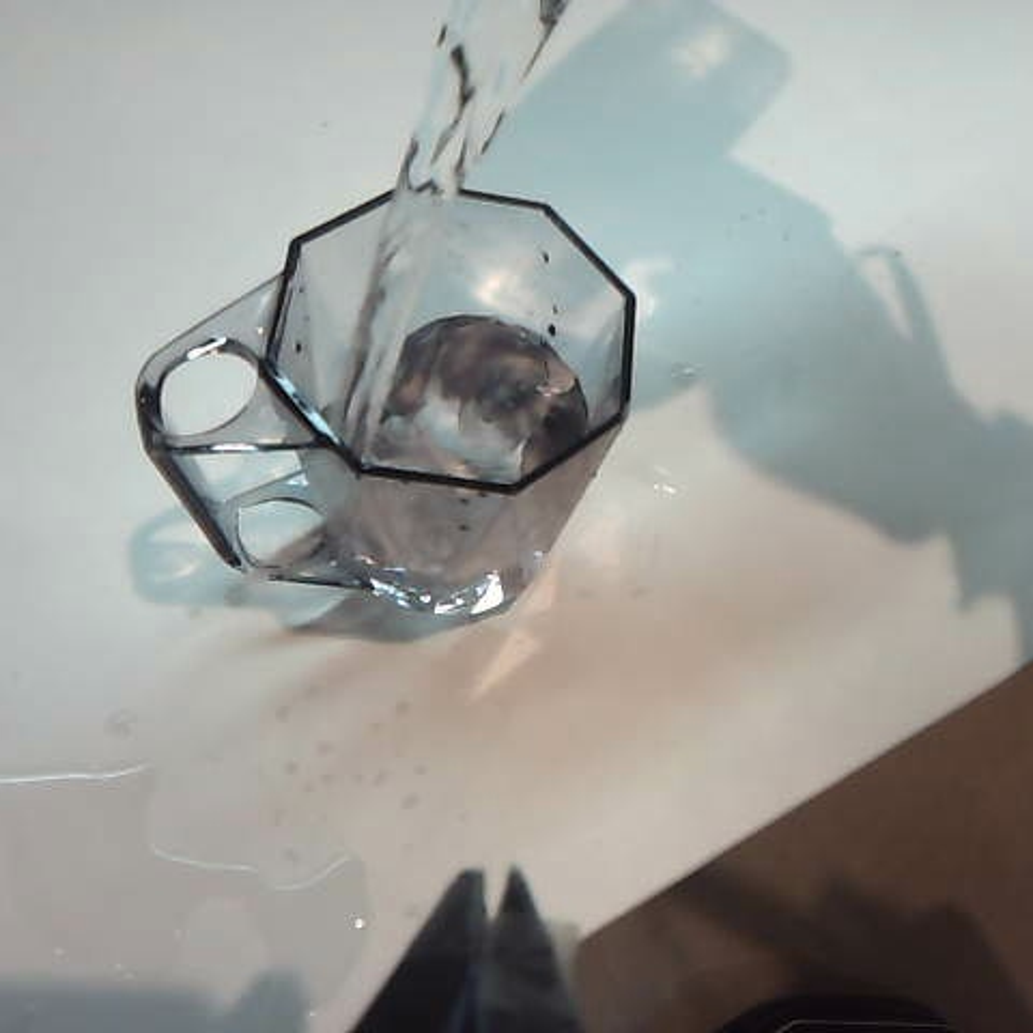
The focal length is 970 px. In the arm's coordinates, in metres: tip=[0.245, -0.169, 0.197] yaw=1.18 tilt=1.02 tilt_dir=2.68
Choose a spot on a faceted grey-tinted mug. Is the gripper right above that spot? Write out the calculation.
Faceted grey-tinted mug: pixel (442, 532)
Where the gripper would land: (456, 1003)
Gap right in the image: about -0.013 m
Gap up in the image: about 0.093 m
Image right, in the arm's axes = (cos(yaw), sin(yaw)) = (cos(1.18), sin(1.18)) = (0.381, 0.925)
Image up, in the arm's axes = (-sin(yaw), cos(yaw)) = (-0.925, 0.381)
Move = gap right * image right + gap up * image up = -0.013 * (0.381, 0.925) + 0.093 * (-0.925, 0.381) = (-0.091, 0.023) m
Target = tip + move = (0.245, -0.169) + (-0.091, 0.023) = (0.154, -0.146) m
Length of the move = sqrt((-0.091)^2 + 0.023^2) = 0.094 m
Lined up (within 0.02 m)? 0.094 >= 0.02, so no
